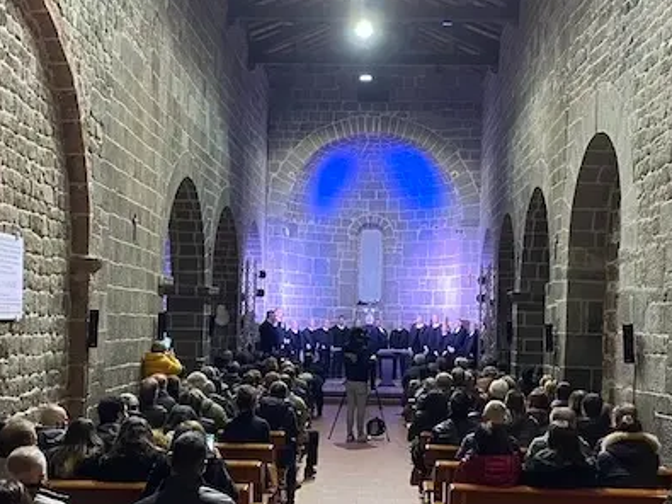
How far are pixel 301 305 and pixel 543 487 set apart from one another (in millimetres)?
16697

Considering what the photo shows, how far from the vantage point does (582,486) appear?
6.14 meters

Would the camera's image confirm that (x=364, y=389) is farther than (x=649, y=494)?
Yes

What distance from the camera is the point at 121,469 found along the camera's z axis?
20.1 ft

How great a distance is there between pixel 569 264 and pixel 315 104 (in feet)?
36.3

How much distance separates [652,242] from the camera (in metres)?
8.10

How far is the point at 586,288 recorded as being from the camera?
1093cm

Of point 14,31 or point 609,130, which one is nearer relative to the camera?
point 14,31

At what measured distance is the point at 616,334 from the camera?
9.55 metres

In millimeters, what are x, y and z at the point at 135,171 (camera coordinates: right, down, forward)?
(-1947, -784, 10526)

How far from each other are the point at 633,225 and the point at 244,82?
1030 centimetres

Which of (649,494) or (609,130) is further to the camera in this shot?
(609,130)

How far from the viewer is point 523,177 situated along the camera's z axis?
14.6 m

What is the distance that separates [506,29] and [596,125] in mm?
7259

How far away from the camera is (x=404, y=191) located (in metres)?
22.9

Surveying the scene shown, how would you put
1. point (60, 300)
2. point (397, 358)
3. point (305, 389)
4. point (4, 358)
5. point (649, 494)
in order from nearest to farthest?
1. point (649, 494)
2. point (4, 358)
3. point (60, 300)
4. point (305, 389)
5. point (397, 358)

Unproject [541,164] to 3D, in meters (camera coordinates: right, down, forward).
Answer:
(2.45, -1.04, 12.90)

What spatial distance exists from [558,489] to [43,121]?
455cm

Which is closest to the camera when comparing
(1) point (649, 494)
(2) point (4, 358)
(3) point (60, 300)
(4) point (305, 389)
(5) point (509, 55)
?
(1) point (649, 494)

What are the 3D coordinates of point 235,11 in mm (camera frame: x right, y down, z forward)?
(-1458, -3497, 15742)

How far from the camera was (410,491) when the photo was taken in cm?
1025

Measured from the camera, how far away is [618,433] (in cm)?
648

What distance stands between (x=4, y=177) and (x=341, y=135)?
14287 mm
